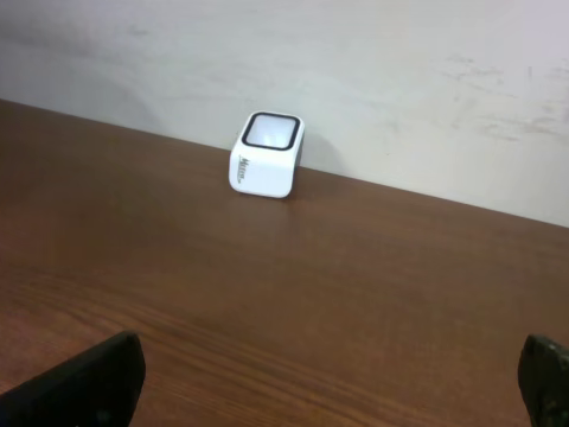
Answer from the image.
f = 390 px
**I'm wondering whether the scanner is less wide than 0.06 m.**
no

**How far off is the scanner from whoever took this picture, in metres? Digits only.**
0.531

